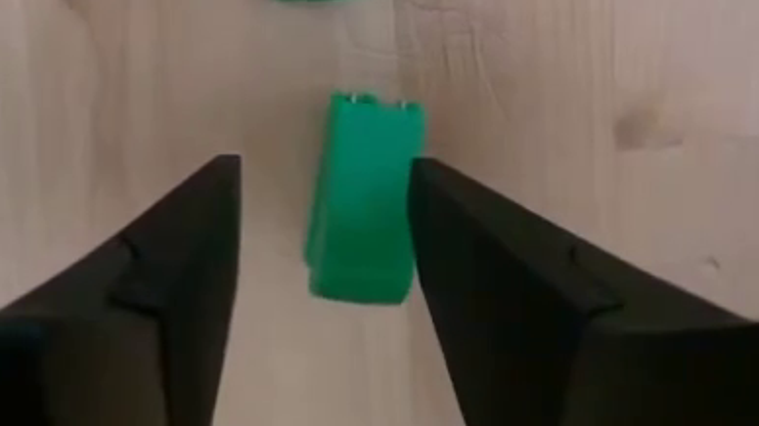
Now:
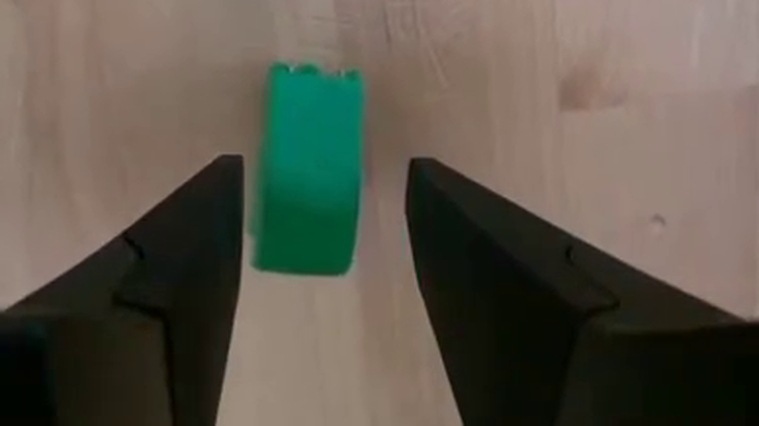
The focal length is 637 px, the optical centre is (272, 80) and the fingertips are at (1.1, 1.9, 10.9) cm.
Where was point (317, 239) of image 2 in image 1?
[373, 269]
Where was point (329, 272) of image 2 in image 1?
[387, 302]
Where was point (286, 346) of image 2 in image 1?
[332, 372]
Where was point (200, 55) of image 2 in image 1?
[262, 82]
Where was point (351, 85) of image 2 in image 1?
[410, 116]
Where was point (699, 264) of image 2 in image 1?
[752, 307]
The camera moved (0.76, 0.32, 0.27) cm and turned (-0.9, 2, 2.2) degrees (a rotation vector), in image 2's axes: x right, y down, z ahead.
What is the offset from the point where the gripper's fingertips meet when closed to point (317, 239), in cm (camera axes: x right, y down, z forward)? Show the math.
In image 1: (373, 269)
Lens distortion: small
With the camera's turn undone = (373, 269) rotated by (0.9, -2, -2.2) degrees = (357, 254)
Shift in x = 357 − 317 = 40 px
Pixels from centre = 357 − 272 = 85 px
Depth = (focal length × move right − pixels from centre × move ahead) / shift = (637 × 0.76 − 85 × 0.27) / 40 = (484.12 − 22.95) / 40 = 461.17 / 40 = 11.5 cm
Right of the camera = (x − centre x) × depth / focal length = (317 − 272) × 11.5 / 637 = 0.8 cm
Down from the camera = (y − centre y) × depth / focal length = (239 − 80) × 11.5 / 637 = 2.9 cm
From the fingertips = (right, down, depth) − fingertips = (0.8, 2.9, 11.5) − (1.1, 1.9, 10.9) = (-0.3, 1.0, 0.6) cm
Between the fingers? maybe
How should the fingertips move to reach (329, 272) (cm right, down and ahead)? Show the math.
In image 1: (387, 302)
Lens distortion: small
With the camera's turn undone = (387, 302) rotated by (0.9, -2, -2.2) degrees = (372, 285)
Shift in x = 372 − 329 = 43 px
Pixels from centre = 372 − 272 = 100 px
Depth = (focal length × move right − pixels from centre × move ahead) / shift = (637 × 0.76 − 100 × 0.27) / 43 = (484.12 − 27) / 43 = 457.12 / 43 = 10.6 cm
Right of the camera = (x − centre x) × depth / focal length = (329 − 272) × 10.6 / 637 = 0.9 cm
Down from the camera = (y − centre y) × depth / focal length = (272 − 80) × 10.6 / 637 = 3.2 cm
From the fingertips = (right, down, depth) − fingertips = (0.9, 3.2, 10.6) − (1.1, 1.9, 10.9) = (-0.2, 1.3, -0.3) cm
Between the fingers? maybe
